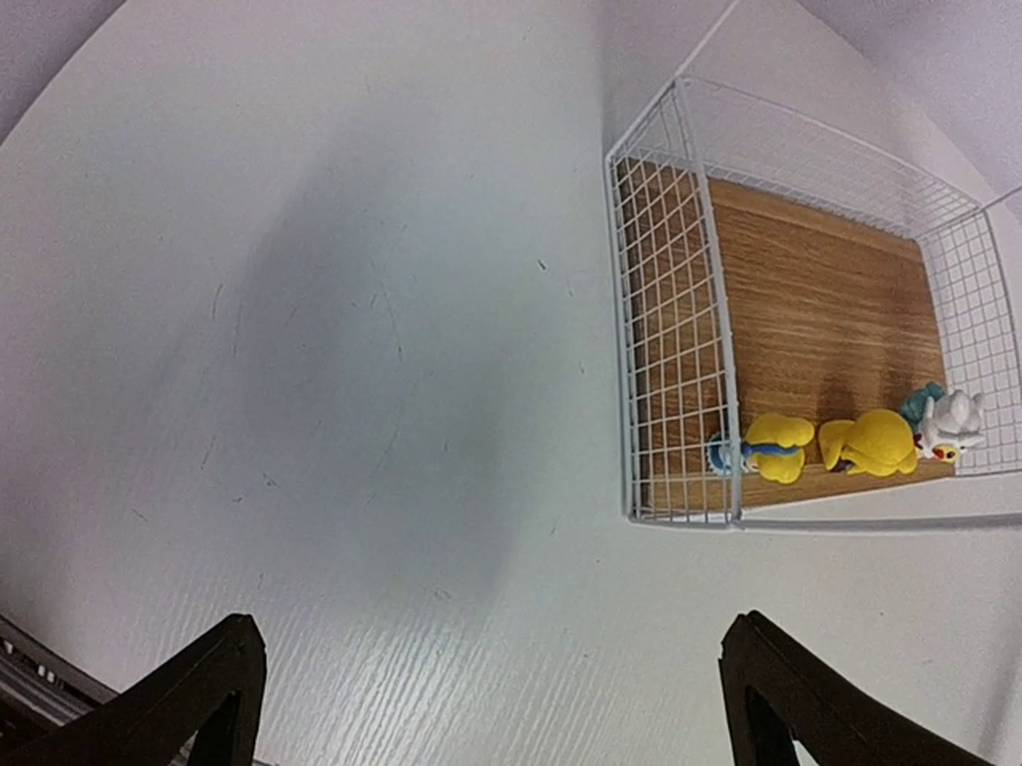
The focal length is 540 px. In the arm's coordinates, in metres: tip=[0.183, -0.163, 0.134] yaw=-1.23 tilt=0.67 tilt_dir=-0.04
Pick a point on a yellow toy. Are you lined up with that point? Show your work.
Yellow toy: at (874, 446)
Going straight down, the gripper lands at: (404, 551)
Gap right in the picture: about 0.227 m
Gap up in the picture: about 0.042 m
Picture right, in the arm's axes = (cos(yaw), sin(yaw)) = (cos(-1.23), sin(-1.23)) = (0.334, -0.942)
Picture up, in the arm's axes = (-sin(yaw), cos(yaw)) = (0.942, 0.334)
Move = gap right * picture right + gap up * picture up = 0.227 * (0.334, -0.942) + 0.042 * (0.942, 0.334) = (0.115, -0.200) m
Goal = tip + move = (0.183, -0.163) + (0.115, -0.200) = (0.298, -0.363) m
Distance to move = sqrt(0.115^2 + (-0.200)^2) = 0.231 m
Lined up (within 0.02 m)? 0.231 >= 0.02, so no
